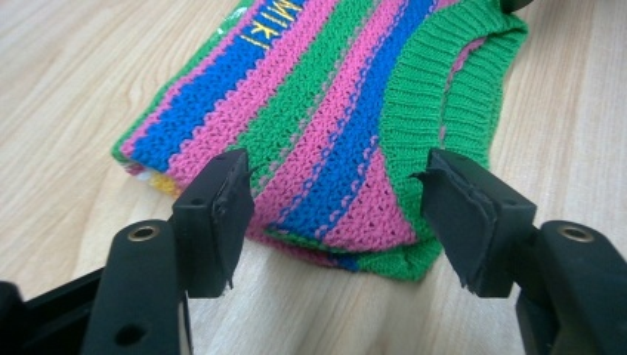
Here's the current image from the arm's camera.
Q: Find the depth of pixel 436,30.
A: Pixel 436,30 is at a depth of 0.148 m.
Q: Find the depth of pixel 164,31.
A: Pixel 164,31 is at a depth of 0.192 m.
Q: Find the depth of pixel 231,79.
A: Pixel 231,79 is at a depth of 0.131 m.
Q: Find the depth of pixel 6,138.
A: Pixel 6,138 is at a depth of 0.163 m.
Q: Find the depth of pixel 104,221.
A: Pixel 104,221 is at a depth of 0.132 m.
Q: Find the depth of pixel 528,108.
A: Pixel 528,108 is at a depth of 0.136 m.
